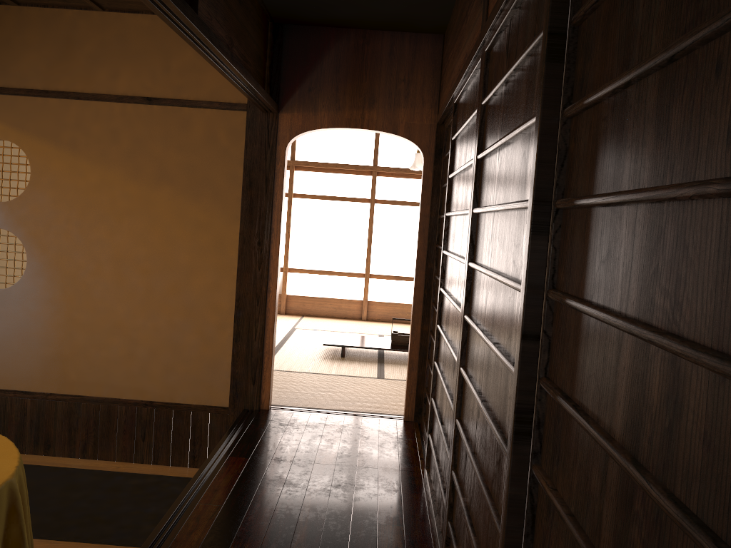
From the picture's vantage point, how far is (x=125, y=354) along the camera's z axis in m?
4.32

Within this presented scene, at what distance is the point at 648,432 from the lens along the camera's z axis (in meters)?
0.86

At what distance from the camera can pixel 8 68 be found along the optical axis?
167 inches

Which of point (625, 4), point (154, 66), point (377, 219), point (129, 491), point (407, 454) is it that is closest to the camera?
point (625, 4)

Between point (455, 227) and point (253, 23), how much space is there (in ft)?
5.95

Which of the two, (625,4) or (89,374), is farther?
(89,374)

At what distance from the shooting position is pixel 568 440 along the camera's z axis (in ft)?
3.93

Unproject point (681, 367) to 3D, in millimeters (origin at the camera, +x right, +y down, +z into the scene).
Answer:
(390, 139, 782)

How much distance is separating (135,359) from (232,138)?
64.7 inches

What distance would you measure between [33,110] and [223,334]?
6.45 feet

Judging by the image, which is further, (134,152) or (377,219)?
(377,219)

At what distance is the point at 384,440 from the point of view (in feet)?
12.7

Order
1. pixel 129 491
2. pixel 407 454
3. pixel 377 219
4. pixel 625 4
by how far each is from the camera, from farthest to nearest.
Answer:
1. pixel 377 219
2. pixel 129 491
3. pixel 407 454
4. pixel 625 4

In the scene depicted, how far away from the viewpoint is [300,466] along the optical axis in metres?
3.38

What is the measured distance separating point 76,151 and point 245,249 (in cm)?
131

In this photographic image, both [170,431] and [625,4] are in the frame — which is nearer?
[625,4]

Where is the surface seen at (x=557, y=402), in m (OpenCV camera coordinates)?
(0.37, 0.29, 1.23)

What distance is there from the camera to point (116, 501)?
148 inches

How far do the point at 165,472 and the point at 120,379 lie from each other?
70 centimetres

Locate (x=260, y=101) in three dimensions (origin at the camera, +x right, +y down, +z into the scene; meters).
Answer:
(-0.63, -0.93, 3.84)

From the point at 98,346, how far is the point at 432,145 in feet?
8.68

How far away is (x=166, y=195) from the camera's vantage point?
13.9ft

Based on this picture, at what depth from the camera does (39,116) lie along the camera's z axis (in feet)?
13.9
